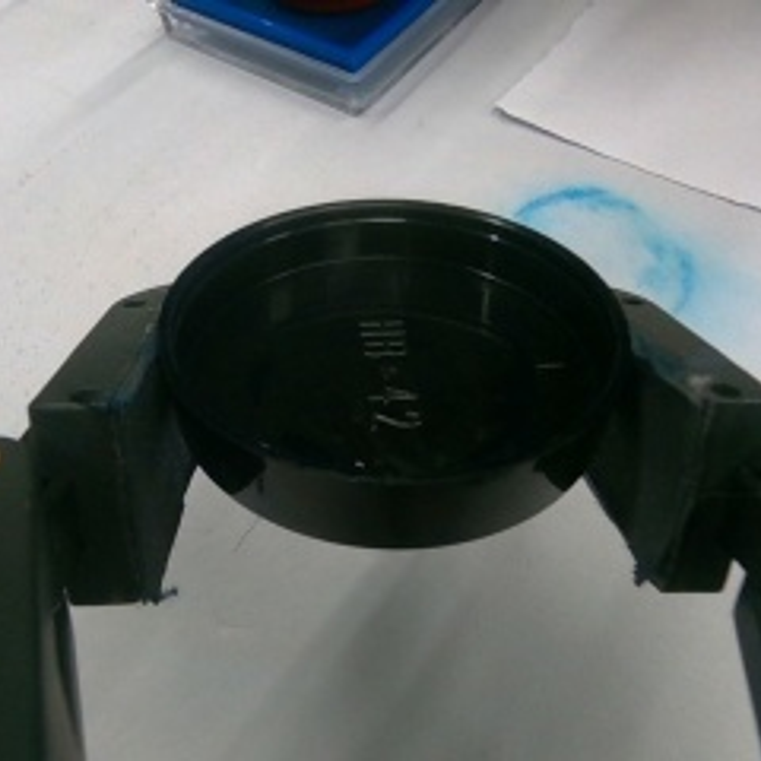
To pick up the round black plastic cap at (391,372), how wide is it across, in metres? 0.059 metres
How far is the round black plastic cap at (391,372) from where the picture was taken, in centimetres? 10.5 centimetres
